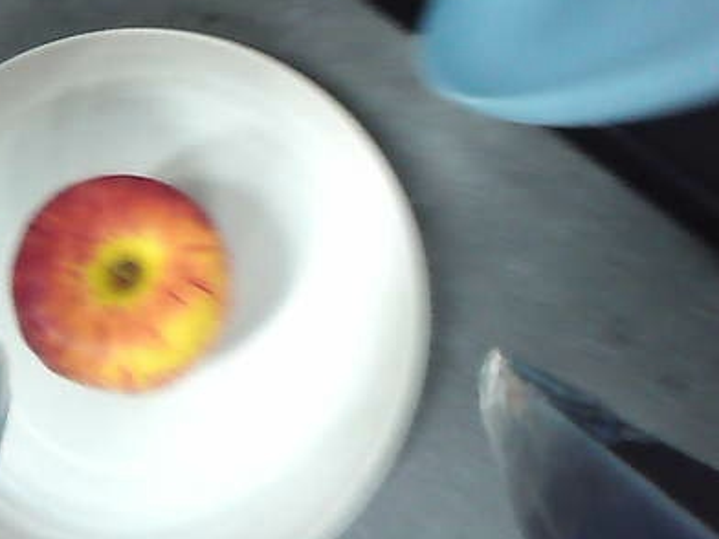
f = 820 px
### Suppose a toy car drives from the apple straight to the photo's left side. Does it have to cross the middle of the photo?
no

### Would someone who claims the apple lies right of the image centre be mistaken?
yes

